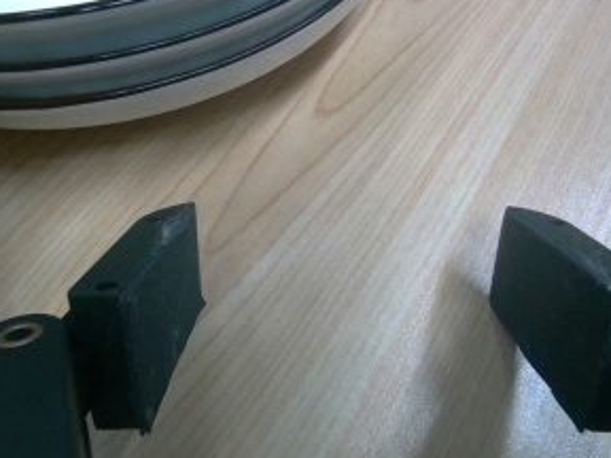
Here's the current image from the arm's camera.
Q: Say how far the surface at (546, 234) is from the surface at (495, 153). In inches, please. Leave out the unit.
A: 2.0
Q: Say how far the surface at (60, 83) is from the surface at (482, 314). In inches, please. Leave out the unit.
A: 3.9
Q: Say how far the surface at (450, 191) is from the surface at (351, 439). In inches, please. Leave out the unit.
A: 2.5
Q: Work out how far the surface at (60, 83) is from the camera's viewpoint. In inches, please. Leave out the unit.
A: 3.5
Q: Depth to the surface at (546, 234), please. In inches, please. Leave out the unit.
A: 3.0
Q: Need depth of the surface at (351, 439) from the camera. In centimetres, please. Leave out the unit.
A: 9.1
